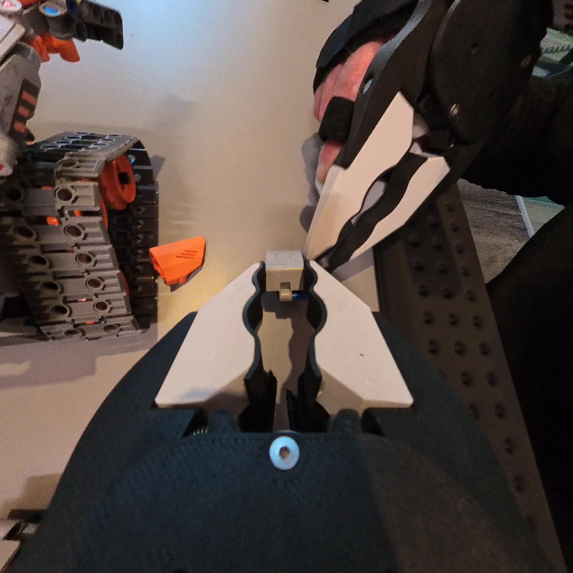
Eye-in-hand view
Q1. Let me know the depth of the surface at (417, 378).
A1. 2.7 inches

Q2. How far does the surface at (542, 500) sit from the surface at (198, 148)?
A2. 14.2 inches

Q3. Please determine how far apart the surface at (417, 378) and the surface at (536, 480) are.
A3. 7.5 inches

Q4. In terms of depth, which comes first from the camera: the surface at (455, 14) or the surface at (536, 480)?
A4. the surface at (455, 14)

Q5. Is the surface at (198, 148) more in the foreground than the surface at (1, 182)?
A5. no

